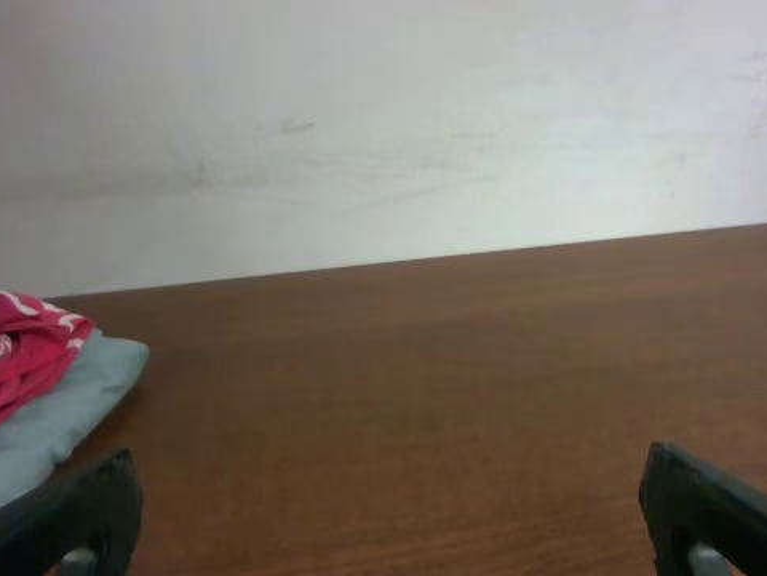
[request] Do you know how far the fingertips are from the pale grey-blue garment at column 3, row 464 (millimetres)? Digits only.
[reply] 329
